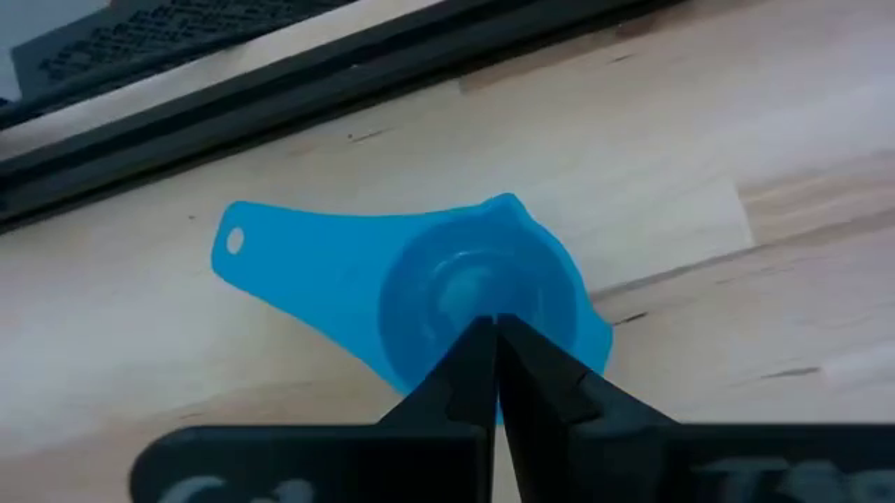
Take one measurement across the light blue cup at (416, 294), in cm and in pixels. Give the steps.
Real size ≈ 12.6 cm
Edge pixels: (263, 299), (584, 290)
Apparent size = √((584 - 263)² + (299 - 290)²) = 321 px
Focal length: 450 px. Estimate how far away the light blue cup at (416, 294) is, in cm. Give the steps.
Depth = focal length · real size / apparent size = 450 · 12.6 / 321 = 17.7 cm
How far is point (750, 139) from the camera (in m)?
0.16
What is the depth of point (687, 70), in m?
0.17
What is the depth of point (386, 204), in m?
0.18
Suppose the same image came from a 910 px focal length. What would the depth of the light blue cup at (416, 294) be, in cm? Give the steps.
Depth = focal length · real size / apparent size = 910 · 12.6 / 321 = 35.7 cm
